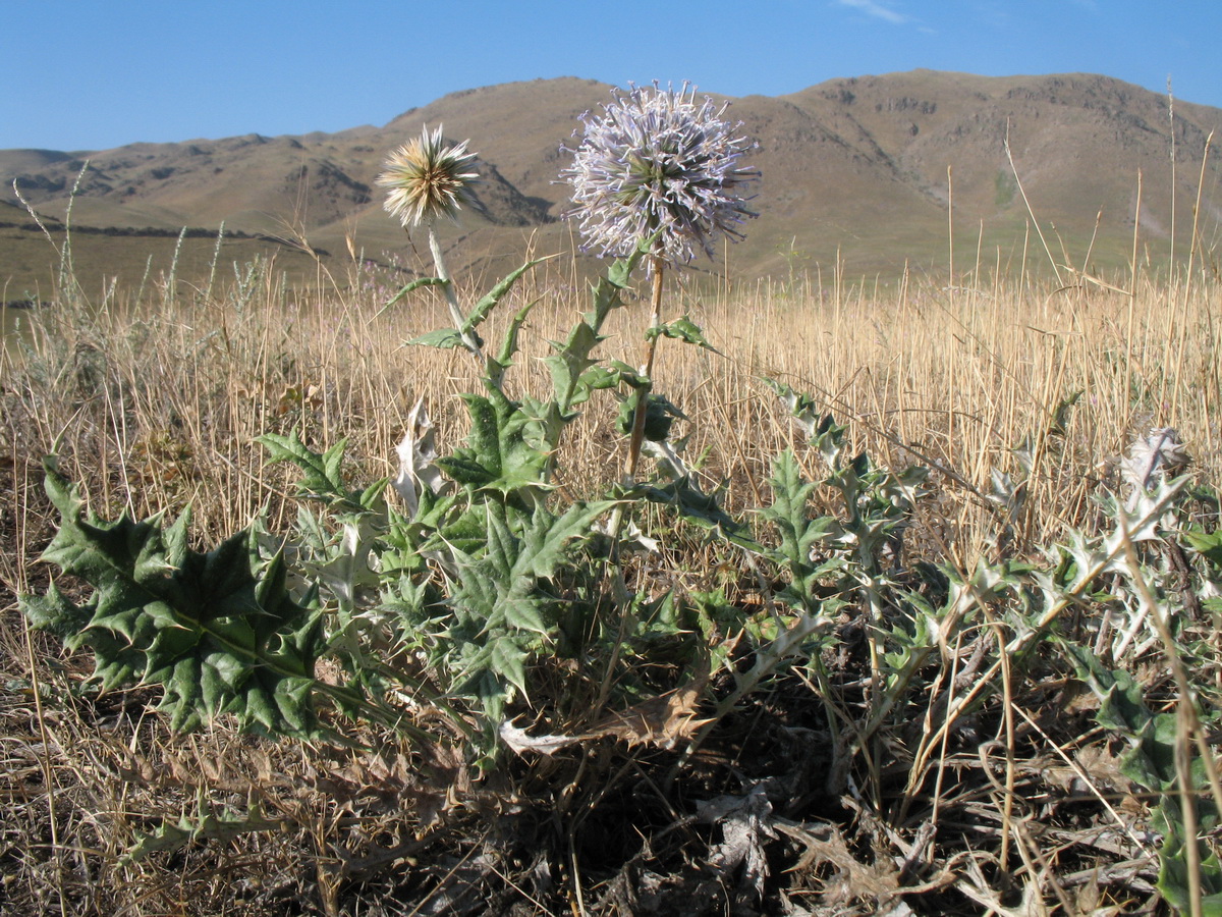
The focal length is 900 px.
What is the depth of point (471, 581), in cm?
21.8
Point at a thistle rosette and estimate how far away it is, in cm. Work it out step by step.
Location: (659, 173)
Edges: (563, 178), (757, 171)
Span in pixels = sqrt((757 - 563)^2 + (178 - 171)^2) = 194 px
Real span: about 6.0 cm
Distance = focal length * real span / span in pixels = 900 * 6.0 / 194 = 27.8 cm
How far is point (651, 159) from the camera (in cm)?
27.6
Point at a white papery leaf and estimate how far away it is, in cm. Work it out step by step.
Location: (417, 459)
Edges: (413, 515), (421, 398)
Span in pixels = sqrt((421 - 413)^2 + (515 - 398)^2) = 117 px
Real span: about 3.5 cm
Distance = focal length * real span / span in pixels = 900 * 3.5 / 117 = 26.9 cm
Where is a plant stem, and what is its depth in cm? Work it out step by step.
Location: (647, 372)
Edges: (629, 482), (661, 257)
Span in pixels = sqrt((661 - 629)^2 + (482 - 257)^2) = 227 px
Real span: about 6.2 cm
Distance = focal length * real span / span in pixels = 900 * 6.2 / 227 = 24.6 cm
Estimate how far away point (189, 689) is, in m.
0.194
